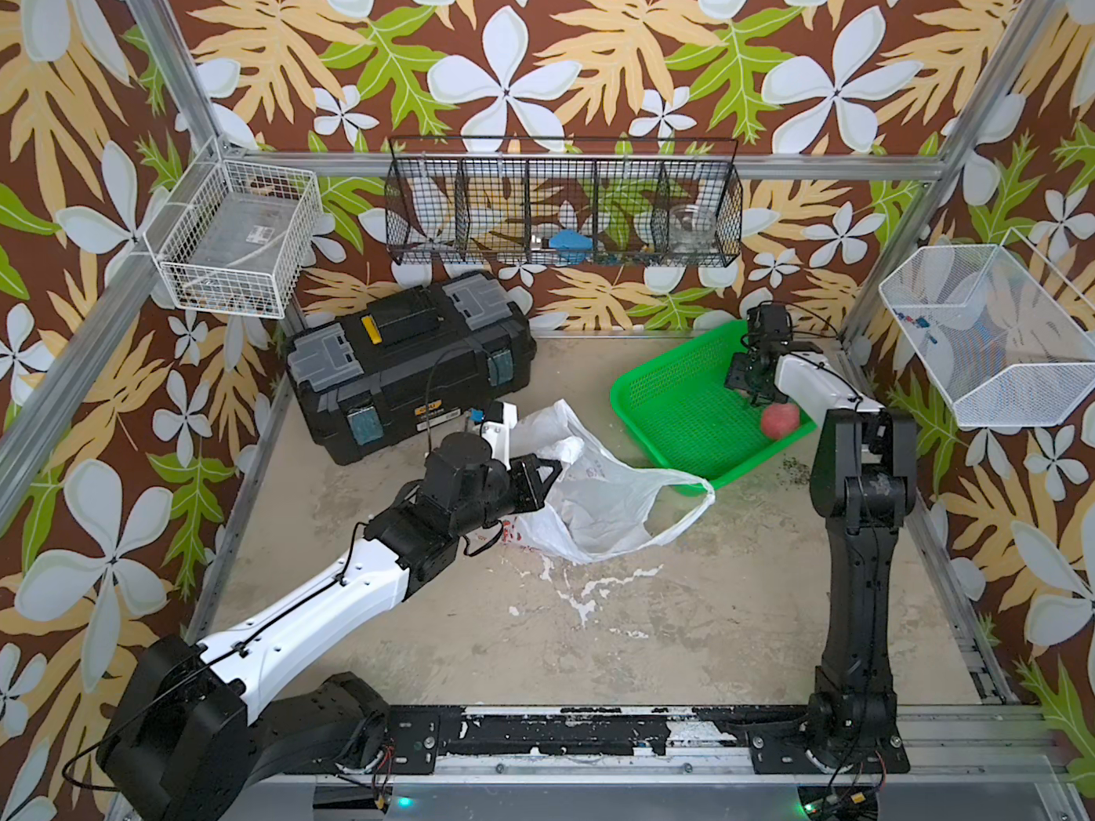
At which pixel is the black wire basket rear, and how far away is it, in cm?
(501, 201), 99.5 cm
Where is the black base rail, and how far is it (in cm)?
(770, 740), 75.7 cm
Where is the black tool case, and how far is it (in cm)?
(365, 383), 92.0 cm
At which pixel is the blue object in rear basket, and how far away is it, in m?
(571, 245), 0.961 m
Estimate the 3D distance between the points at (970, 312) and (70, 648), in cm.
130.9
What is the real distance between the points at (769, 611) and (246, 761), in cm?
72.0
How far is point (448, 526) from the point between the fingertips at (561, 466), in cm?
22.0
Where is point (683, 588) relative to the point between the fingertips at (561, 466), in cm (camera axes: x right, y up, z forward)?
19.1, -20.2, 10.3
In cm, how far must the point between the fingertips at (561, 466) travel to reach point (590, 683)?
31.1
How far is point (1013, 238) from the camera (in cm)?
82.0
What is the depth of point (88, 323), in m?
0.67
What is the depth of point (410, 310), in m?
0.97
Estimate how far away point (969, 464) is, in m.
0.91
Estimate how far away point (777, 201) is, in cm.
102.8
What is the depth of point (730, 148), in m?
0.92
